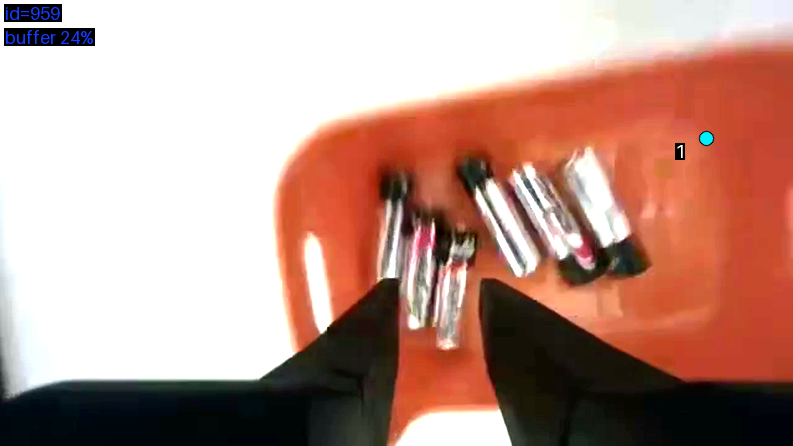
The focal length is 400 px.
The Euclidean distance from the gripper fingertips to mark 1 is 4 in.
